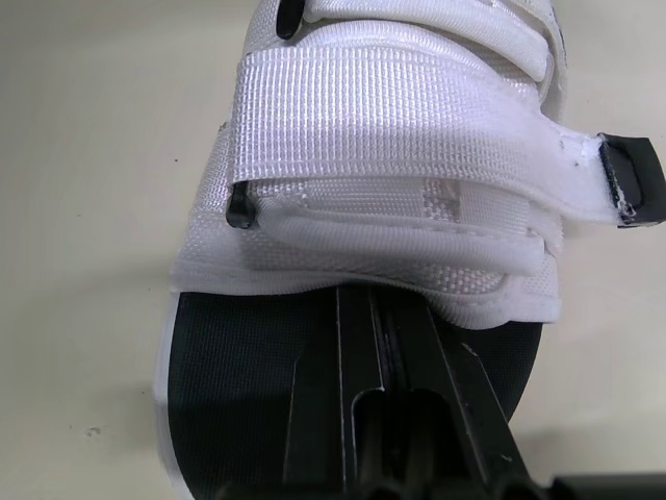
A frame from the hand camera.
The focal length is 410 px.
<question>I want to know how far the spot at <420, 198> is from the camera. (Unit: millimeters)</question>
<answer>roughly 70 mm</answer>
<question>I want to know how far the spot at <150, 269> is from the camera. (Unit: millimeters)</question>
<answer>roughly 102 mm</answer>
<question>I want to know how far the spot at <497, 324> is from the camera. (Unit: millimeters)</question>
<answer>roughly 80 mm</answer>
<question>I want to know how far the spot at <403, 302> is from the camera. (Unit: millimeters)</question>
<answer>roughly 73 mm</answer>
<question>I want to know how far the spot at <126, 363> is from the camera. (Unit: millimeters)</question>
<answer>roughly 93 mm</answer>
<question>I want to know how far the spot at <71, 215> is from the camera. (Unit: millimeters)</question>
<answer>roughly 108 mm</answer>
